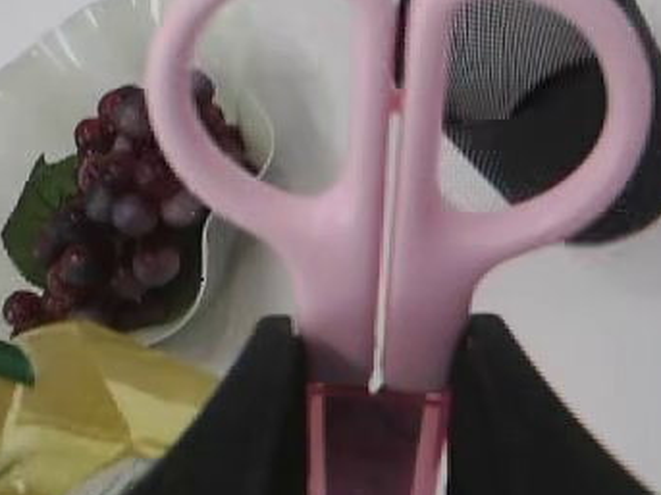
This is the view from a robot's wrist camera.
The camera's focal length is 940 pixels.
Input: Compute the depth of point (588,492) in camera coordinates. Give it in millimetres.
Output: 80 millimetres.
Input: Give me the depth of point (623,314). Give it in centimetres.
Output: 34.7 centimetres.
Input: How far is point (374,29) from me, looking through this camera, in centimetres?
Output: 9.7 centimetres.
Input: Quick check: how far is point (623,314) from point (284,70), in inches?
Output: 9.0 inches.
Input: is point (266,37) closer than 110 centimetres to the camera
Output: Yes.
